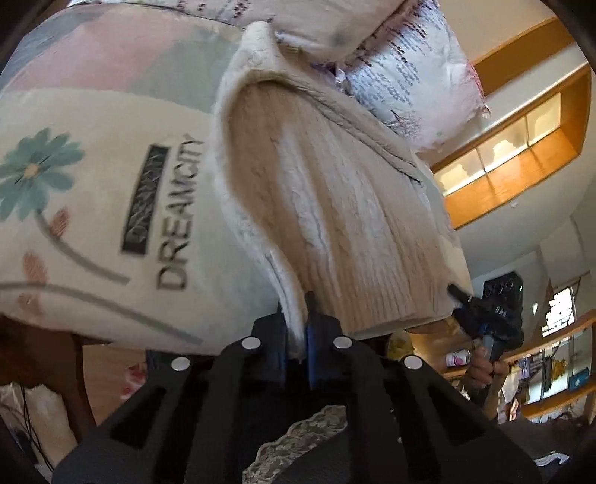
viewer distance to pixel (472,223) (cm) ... 154
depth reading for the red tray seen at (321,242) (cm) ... No red tray in this image.
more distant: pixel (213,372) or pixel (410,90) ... pixel (410,90)
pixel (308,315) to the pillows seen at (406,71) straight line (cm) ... 56
